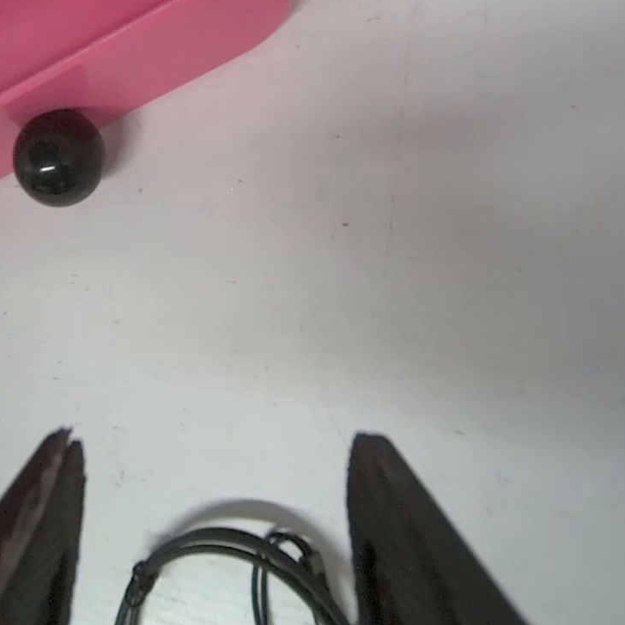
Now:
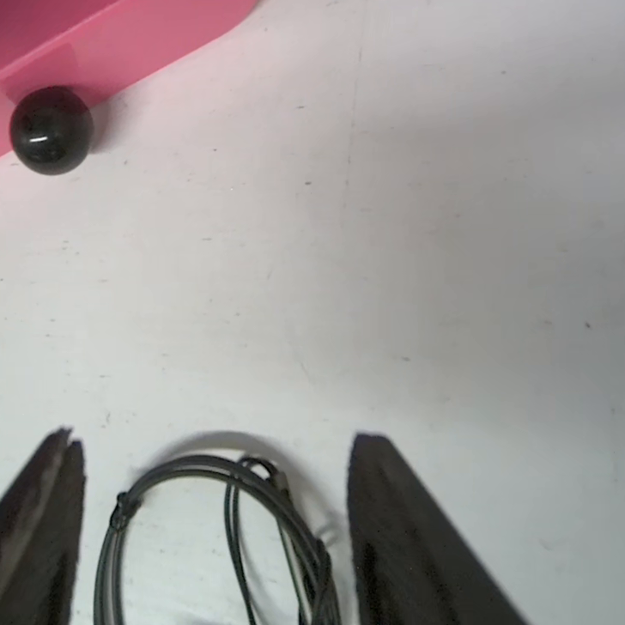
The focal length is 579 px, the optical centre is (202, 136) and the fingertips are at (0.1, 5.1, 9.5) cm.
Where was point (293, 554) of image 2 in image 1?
out of view
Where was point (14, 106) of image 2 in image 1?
[18, 131]
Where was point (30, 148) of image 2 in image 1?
[36, 178]
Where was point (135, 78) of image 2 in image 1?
[151, 97]
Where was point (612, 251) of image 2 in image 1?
out of view
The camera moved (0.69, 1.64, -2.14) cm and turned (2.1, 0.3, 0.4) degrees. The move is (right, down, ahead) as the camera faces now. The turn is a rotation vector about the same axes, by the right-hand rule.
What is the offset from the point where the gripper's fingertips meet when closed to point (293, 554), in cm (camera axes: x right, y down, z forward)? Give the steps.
In image 1: out of view, so can't triangulate
Depth: about 16.5 cm
Right of the camera: about 2.6 cm
Down from the camera: about 11.1 cm
Offset = (right, down, depth) - fingertips = (2.6, 11.1, 16.5) - (0.1, 5.1, 9.5) = (2.5, 6.0, 7.0) cm
Between the fingers? no
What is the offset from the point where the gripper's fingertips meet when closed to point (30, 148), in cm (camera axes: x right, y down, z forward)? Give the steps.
In image 1: (36, 178)
Lens distortion: small
Corrected for the turn = (36, 178) rotated by (-2.1, -0.3, -0.4) degrees = (33, 201)
Disparity in y = 201 - 148 = 53 px
Pixels from centre = 201 - 136 = 65 px
Depth = (focal length * move down - pixels from centre * move ahead) / disparity = (579 * 1.64 - 65 * (-2.14)) / 53 = (949.56 - (-139.1)) / 53 = 1088.66 / 53 = 20.5 cm
Right of the camera = (x - centre x) * depth / focal length = (30 - 202) * 20.5 / 579 = -6.1 cm
Down from the camera = (y - centre y) * depth / focal length = (148 - 136) * 20.5 / 579 = 0.4 cm
Offset = (right, down, depth) - fingertips = (-6.1, 0.4, 20.5) - (0.1, 5.1, 9.5) = (-6.2, -4.7, 11.0) cm
Between the fingers? no
